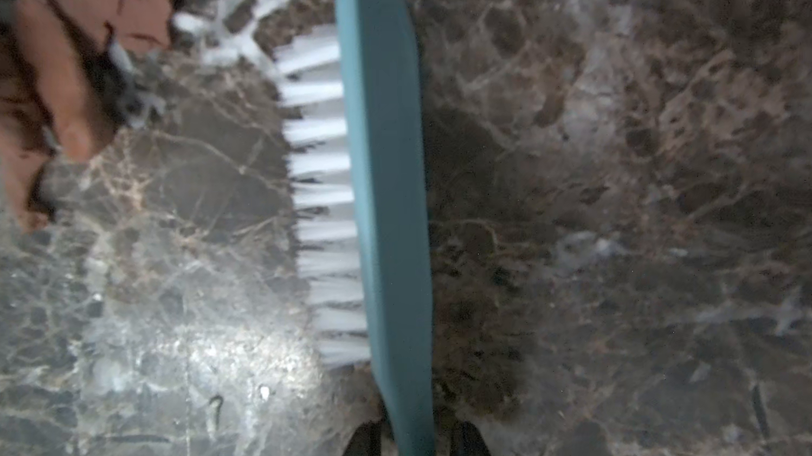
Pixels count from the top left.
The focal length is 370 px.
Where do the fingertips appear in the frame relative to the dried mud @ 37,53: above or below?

Below.

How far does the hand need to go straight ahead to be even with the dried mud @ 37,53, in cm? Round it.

3 centimetres.

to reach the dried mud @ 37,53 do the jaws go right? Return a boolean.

False

